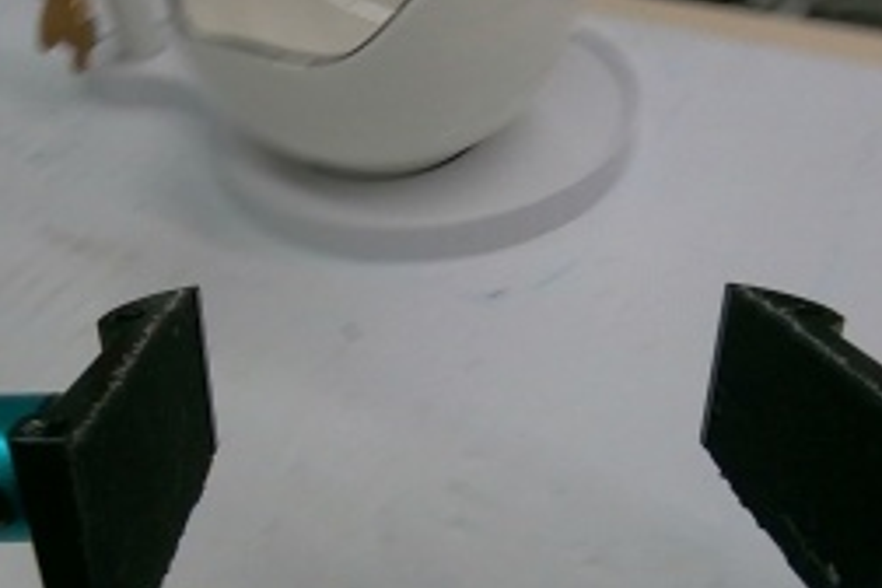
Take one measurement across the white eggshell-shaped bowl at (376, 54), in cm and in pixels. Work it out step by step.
True size ≈ 11.2 cm
Edges: (187, 66), (551, 66)
Size in the image = 551 − 187 = 364 px
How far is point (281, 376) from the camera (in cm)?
22.4
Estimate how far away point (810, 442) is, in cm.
8.9
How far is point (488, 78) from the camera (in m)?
0.219
